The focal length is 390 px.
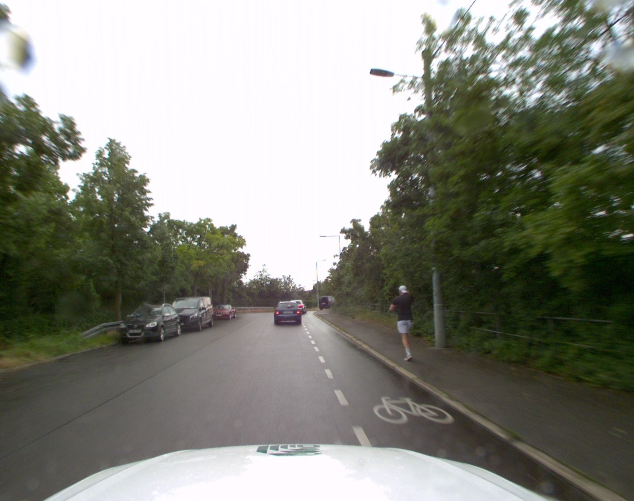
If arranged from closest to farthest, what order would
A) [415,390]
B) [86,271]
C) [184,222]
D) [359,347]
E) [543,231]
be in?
[543,231] → [415,390] → [359,347] → [86,271] → [184,222]

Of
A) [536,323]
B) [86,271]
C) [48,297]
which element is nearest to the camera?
[536,323]

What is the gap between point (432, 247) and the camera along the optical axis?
9.82m

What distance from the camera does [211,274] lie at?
3379 centimetres

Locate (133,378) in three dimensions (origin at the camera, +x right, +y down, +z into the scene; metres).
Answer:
(-3.79, 2.59, 7.37)

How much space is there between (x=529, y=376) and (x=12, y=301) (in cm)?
1865

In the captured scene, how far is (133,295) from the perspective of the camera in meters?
25.7

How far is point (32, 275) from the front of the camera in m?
14.5

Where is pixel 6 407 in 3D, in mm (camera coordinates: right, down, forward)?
(-4917, 2434, 5440)

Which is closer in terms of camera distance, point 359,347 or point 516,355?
point 516,355

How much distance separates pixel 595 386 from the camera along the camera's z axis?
243 inches

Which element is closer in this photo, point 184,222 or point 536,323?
point 536,323

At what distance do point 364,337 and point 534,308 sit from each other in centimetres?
727

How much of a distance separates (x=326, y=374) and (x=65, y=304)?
55.7 ft

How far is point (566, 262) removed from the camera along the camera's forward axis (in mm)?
5708

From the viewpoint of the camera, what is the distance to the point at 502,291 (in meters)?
9.03

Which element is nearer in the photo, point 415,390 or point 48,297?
point 415,390

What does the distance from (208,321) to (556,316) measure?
1845cm

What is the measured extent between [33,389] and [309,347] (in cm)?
764

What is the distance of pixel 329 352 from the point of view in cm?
1131

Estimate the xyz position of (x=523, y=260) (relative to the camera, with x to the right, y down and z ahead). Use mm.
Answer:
(3864, 240, 7746)

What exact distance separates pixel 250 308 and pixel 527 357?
4445 centimetres

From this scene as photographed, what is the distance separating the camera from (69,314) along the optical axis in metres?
18.8
